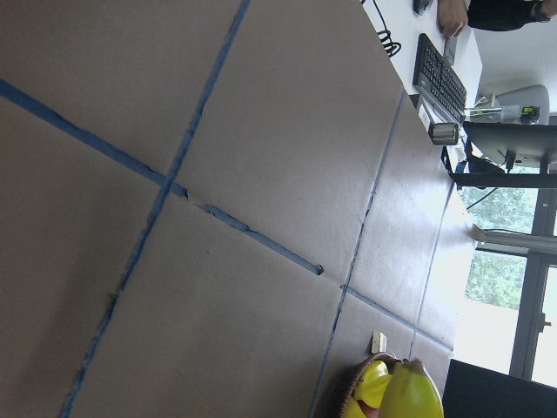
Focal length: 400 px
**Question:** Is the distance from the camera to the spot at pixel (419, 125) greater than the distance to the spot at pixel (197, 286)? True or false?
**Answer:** True

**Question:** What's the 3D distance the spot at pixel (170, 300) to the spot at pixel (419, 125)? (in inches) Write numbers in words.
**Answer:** Twenty-seven inches

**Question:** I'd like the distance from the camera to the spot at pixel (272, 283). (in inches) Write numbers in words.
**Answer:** Twenty inches

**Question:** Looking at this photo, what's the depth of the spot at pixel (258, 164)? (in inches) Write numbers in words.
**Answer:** Eighteen inches

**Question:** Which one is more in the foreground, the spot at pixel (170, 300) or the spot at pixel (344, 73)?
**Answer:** The spot at pixel (170, 300)

